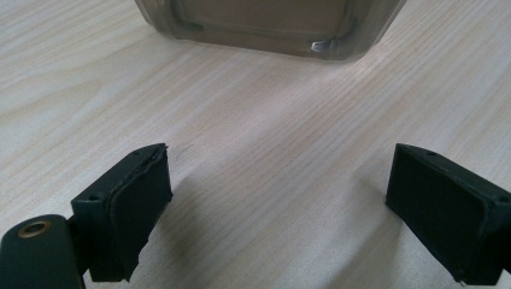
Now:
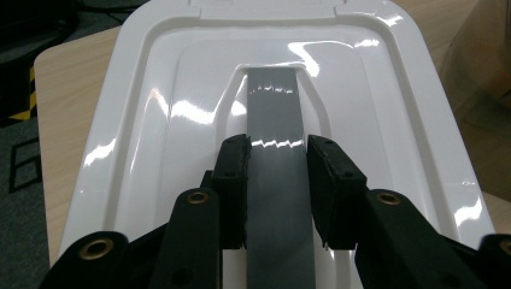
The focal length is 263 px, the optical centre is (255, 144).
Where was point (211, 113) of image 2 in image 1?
out of view
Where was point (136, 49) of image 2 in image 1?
out of view
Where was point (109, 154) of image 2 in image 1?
out of view
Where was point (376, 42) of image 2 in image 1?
out of view
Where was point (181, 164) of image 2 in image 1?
out of view
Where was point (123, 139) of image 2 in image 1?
out of view
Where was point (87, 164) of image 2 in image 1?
out of view
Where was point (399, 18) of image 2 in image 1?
out of view
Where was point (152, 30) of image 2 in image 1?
out of view
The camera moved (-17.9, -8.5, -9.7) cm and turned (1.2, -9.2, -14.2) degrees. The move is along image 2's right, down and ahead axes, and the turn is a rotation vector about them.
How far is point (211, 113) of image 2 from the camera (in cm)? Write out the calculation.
In image 1: out of view, so can't triangulate
Estimated depth ≈ 12.2 cm
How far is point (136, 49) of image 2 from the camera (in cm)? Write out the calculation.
In image 1: out of view, so can't triangulate
Estimated depth ≈ 13.4 cm
